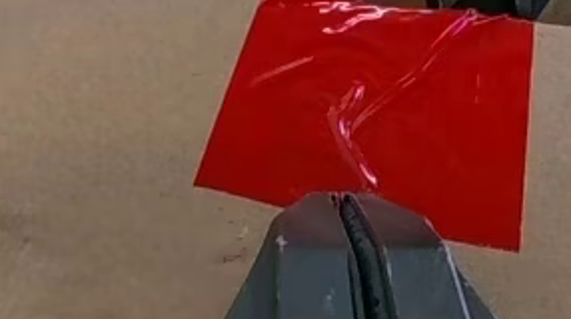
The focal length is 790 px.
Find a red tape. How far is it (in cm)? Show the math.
Position in the image: (400, 106)
Endpoints: (232, 80), (526, 138)
Size in pixels = √((526 − 232)² + (138 − 80)²) = 300 px
True size ≈ 4.4 cm
Distance = focal length × true size ÷ size in pixels = 790 × 4.4 ÷ 300 = 11.6 cm
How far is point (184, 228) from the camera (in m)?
0.106
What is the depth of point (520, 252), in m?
0.103
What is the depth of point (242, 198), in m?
0.108
